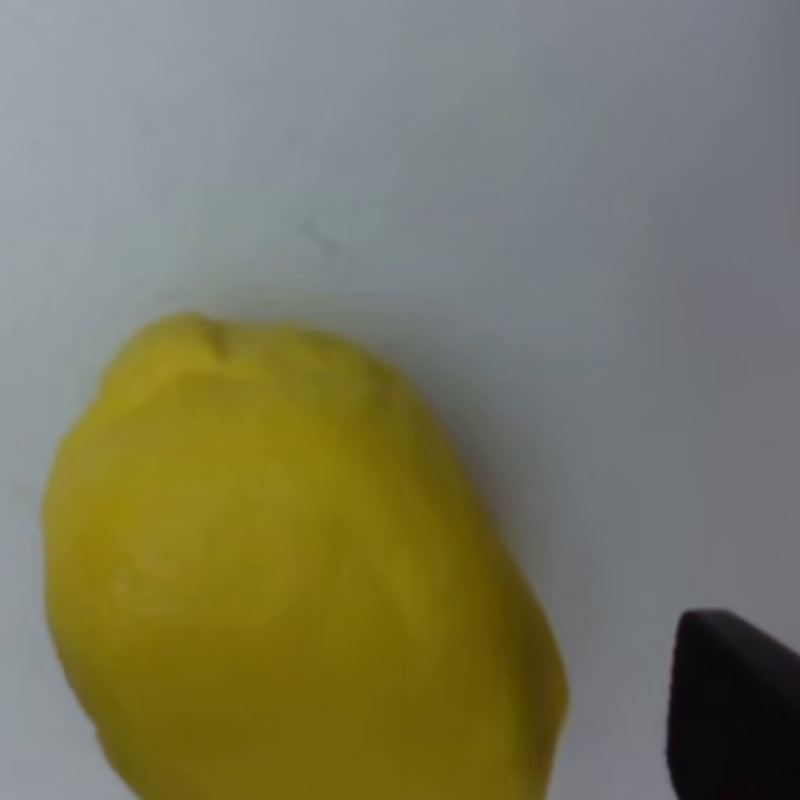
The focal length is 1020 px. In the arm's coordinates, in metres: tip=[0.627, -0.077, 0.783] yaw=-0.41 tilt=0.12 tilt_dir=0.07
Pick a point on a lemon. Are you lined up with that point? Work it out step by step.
Lemon: pixel (299, 622)
Spot straight below the gripper: (317, 675)
Gap right in the picture ≈ -0.003 m
Gap up in the picture ≈ 0.010 m
Picture right, in the arm's axes = (cos(yaw), sin(yaw)) = (cos(-0.41), sin(-0.41)) = (0.917, -0.399)
Picture up, in the arm's axes = (-sin(yaw), cos(yaw)) = (0.399, 0.917)
Move = gap right × picture right + gap up × picture up = -0.003 × (0.917, -0.399) + 0.010 × (0.399, 0.917) = (0.001, 0.010) m
Goal = tip + move = (0.627, -0.077) + (0.001, 0.010) = (0.628, -0.067) m
Length of the move = √(0.001² + 0.010²) = 0.010 m
Lined up (within 0.02 m)? 0.010 < 0.02, so yes
